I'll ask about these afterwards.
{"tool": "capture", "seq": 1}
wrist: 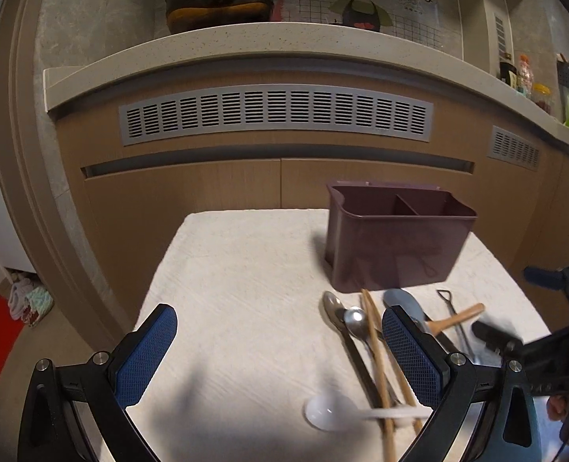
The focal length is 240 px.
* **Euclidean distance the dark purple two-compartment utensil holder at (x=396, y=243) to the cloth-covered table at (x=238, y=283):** 185 mm
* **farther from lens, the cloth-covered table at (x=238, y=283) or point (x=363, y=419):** the cloth-covered table at (x=238, y=283)
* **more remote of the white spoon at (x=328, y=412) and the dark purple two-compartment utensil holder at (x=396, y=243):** the dark purple two-compartment utensil holder
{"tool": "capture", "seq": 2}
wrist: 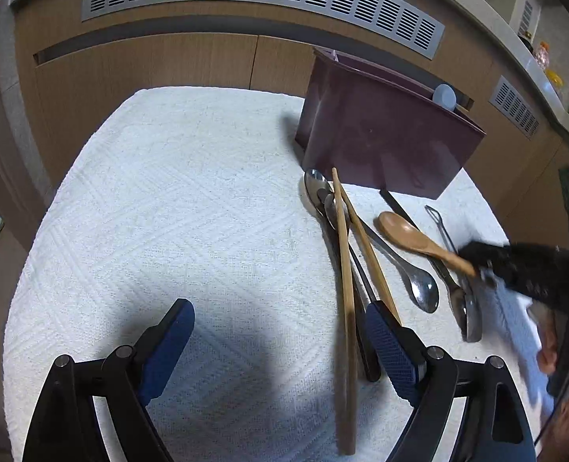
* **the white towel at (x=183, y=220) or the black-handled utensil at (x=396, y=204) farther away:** the black-handled utensil
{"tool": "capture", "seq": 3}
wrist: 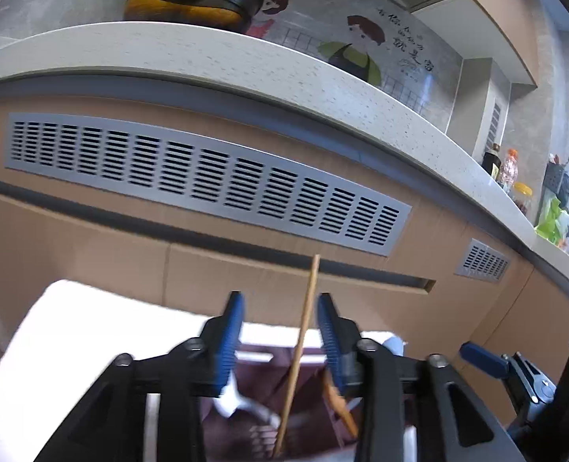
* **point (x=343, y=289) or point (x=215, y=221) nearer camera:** point (x=215, y=221)
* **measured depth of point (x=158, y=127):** 203 mm
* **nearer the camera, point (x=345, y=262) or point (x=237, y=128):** point (x=237, y=128)
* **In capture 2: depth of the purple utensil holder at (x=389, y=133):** 174 mm
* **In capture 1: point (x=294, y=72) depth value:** 327 mm
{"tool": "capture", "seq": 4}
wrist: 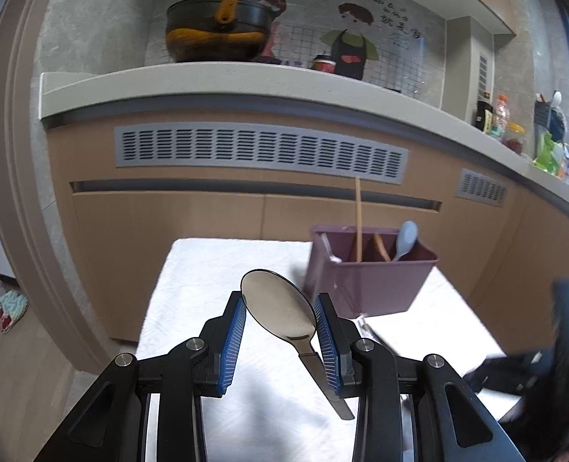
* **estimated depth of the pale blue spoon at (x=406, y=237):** 346 mm
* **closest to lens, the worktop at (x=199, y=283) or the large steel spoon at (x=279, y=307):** the large steel spoon
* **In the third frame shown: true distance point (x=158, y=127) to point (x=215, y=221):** 120 mm
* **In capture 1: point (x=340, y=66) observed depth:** 322 mm
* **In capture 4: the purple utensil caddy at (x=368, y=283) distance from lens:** 290 mm
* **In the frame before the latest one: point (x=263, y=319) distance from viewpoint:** 329 mm
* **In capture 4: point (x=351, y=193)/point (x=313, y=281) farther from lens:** point (x=351, y=193)
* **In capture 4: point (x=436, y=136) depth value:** 432 mm
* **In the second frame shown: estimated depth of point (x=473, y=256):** 175 mm
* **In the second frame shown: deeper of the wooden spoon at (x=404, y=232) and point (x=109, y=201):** the wooden spoon at (x=404, y=232)
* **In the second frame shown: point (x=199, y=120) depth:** 236 mm
